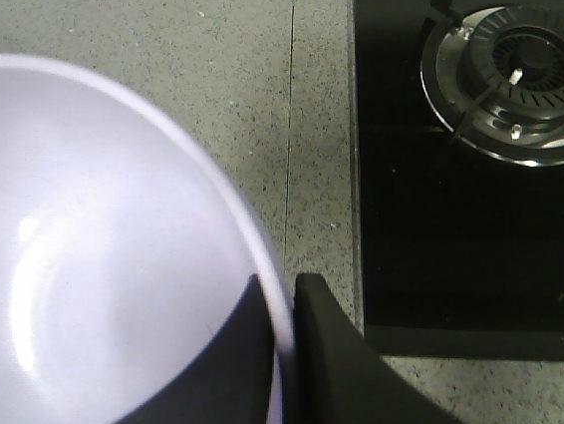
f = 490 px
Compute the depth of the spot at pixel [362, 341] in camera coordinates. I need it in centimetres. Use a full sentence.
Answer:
Seen from the camera, the spot at pixel [362, 341] lies at a depth of 8.7 centimetres.
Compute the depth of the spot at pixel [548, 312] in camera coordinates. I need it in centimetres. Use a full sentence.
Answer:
Seen from the camera, the spot at pixel [548, 312] lies at a depth of 35.9 centimetres.
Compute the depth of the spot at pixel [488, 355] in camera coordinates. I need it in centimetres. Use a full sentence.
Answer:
Seen from the camera, the spot at pixel [488, 355] lies at a depth of 35.0 centimetres.
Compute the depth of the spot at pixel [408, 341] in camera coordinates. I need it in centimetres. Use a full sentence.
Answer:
Seen from the camera, the spot at pixel [408, 341] lies at a depth of 35.4 centimetres.
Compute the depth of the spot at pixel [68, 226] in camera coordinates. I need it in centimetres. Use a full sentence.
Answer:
Seen from the camera, the spot at pixel [68, 226] lies at a depth of 15.9 centimetres.
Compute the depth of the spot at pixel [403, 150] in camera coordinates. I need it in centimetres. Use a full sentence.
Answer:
Seen from the camera, the spot at pixel [403, 150] lies at a depth of 41.3 centimetres.
